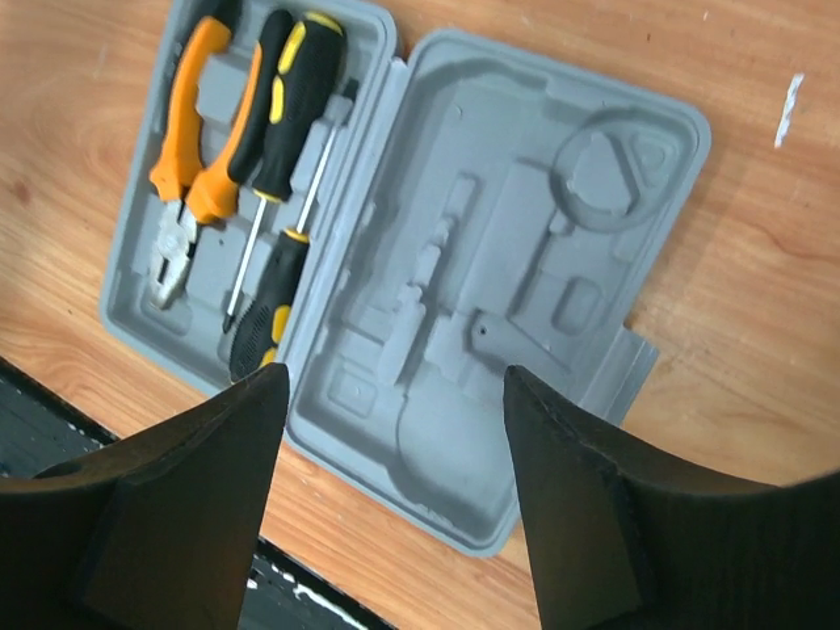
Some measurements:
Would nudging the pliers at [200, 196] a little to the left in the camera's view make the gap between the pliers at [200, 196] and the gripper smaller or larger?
larger
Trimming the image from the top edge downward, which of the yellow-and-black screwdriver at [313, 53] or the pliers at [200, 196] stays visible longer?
the pliers
